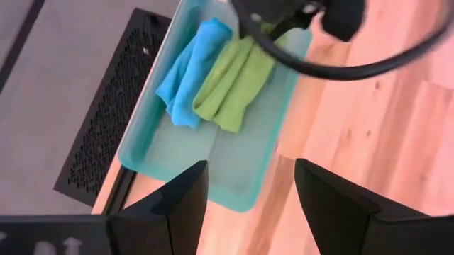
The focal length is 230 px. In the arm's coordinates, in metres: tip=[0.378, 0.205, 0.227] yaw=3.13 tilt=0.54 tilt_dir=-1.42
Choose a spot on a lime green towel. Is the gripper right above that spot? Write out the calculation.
Lime green towel: at (234, 84)
Spot straight below the gripper: (252, 172)
Gap right in the image ≈ -0.022 m
Gap up in the image ≈ 0.118 m
Image right, in the arm's axes = (cos(yaw), sin(yaw)) = (cos(3.13), sin(3.13)) = (-1.000, 0.012)
Image up, in the arm's axes = (-sin(yaw), cos(yaw)) = (-0.012, -1.000)
Move = gap right · image right + gap up · image up = -0.022 · (-1.000, 0.012) + 0.118 · (-0.012, -1.000) = (0.021, -0.118) m
New position = tip + move = (0.378, 0.205) + (0.021, -0.118) = (0.399, 0.087) m
Length of the move = √(0.021² + (-0.118)²) = 0.120 m
Lined up (within 0.02 m)? 0.120 ≥ 0.02, so no
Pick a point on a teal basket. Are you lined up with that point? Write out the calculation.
Teal basket: at (237, 166)
Spot straight below the gripper: (252, 172)
Gap right in the image ≈ -0.021 m
Gap up in the image ≈ 0.009 m
Image right, in the arm's axes = (cos(yaw), sin(yaw)) = (cos(3.13), sin(3.13)) = (-1.000, 0.012)
Image up, in the arm's axes = (-sin(yaw), cos(yaw)) = (-0.012, -1.000)
Move = gap right · image right + gap up · image up = -0.021 · (-1.000, 0.012) + 0.009 · (-0.012, -1.000) = (0.021, -0.009) m
New position = tip + move = (0.378, 0.205) + (0.021, -0.009) = (0.399, 0.196) m
Length of the move = √(0.021² + (-0.009)²) = 0.023 m
Lined up (within 0.02 m)? 0.023 ≥ 0.02, so no
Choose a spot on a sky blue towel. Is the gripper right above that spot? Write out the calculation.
Sky blue towel: at (189, 74)
Spot straight below the gripper: (252, 172)
Gap right in the image ≈ -0.081 m
Gap up in the image ≈ 0.128 m
Image right, in the arm's axes = (cos(yaw), sin(yaw)) = (cos(3.13), sin(3.13)) = (-1.000, 0.012)
Image up, in the arm's axes = (-sin(yaw), cos(yaw)) = (-0.012, -1.000)
Move = gap right · image right + gap up · image up = -0.081 · (-1.000, 0.012) + 0.128 · (-0.012, -1.000) = (0.079, -0.129) m
New position = tip + move = (0.378, 0.205) + (0.079, -0.129) = (0.457, 0.076) m
Length of the move = √(0.079² + (-0.129)²) = 0.151 m
Lined up (within 0.02 m)? 0.151 ≥ 0.02, so no
